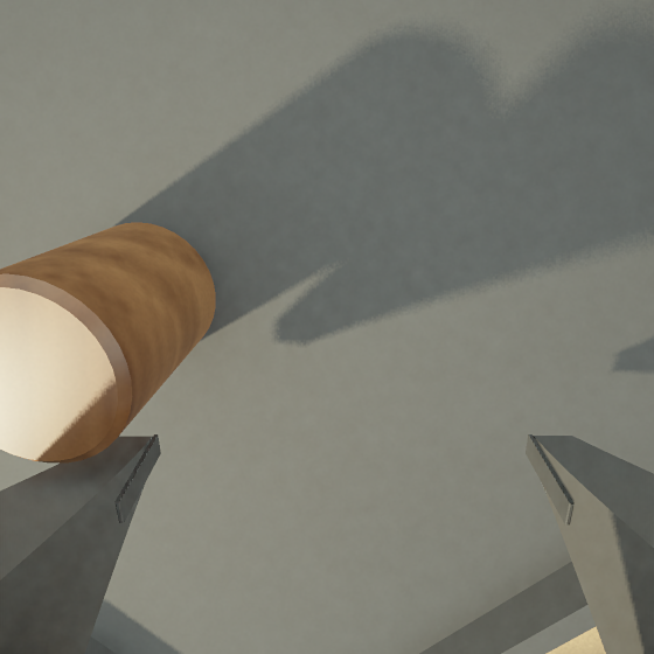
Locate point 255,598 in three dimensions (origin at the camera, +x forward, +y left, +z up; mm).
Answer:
(138, 19, -73)

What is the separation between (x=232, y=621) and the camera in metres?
0.142

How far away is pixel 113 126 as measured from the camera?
0.319 ft

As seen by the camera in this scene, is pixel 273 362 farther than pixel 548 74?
Yes

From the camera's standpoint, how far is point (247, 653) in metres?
0.146

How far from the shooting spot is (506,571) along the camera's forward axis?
0.126 meters

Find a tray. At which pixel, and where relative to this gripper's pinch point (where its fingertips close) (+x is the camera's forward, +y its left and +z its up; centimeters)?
(355, 299), offset (0.7, -0.3, 2.8)

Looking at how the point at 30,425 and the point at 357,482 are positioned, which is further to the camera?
the point at 357,482

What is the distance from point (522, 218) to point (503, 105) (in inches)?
0.80

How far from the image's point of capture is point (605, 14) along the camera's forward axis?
83mm

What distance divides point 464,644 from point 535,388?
0.071m

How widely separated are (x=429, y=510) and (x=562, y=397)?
0.041 meters

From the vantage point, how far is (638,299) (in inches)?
3.91

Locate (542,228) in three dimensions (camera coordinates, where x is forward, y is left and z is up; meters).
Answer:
(0.096, -0.040, 0.018)

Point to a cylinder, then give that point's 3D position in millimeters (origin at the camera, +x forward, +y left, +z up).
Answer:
(95, 336), at (67, 30, -1)

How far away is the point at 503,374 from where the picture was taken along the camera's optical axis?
0.353ft

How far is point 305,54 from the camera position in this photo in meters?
0.090

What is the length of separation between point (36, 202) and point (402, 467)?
0.096 m
